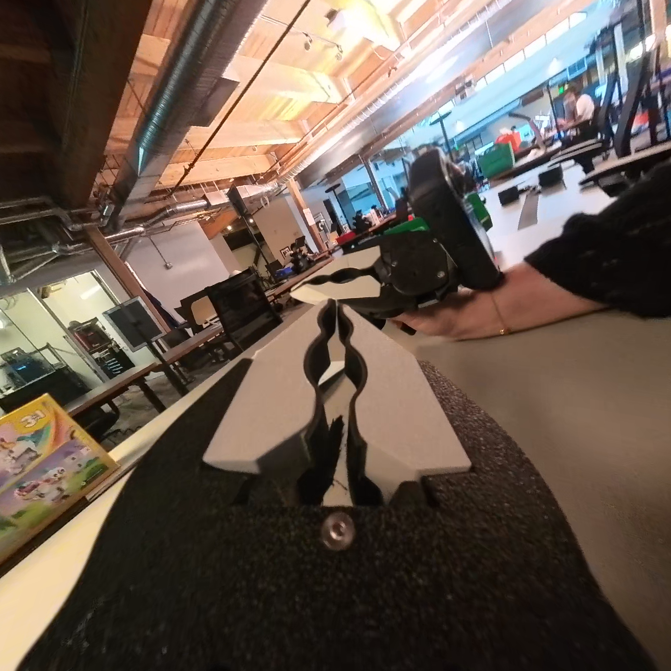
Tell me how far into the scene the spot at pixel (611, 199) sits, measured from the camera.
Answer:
About 0.694 m.
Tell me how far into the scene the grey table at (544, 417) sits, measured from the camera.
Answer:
About 0.175 m.
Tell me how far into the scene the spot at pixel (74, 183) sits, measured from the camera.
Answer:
About 3.550 m.
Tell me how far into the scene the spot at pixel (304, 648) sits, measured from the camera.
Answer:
About 0.038 m.
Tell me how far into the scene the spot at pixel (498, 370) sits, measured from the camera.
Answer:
About 0.231 m.
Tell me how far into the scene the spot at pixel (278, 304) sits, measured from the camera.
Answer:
About 4.045 m.
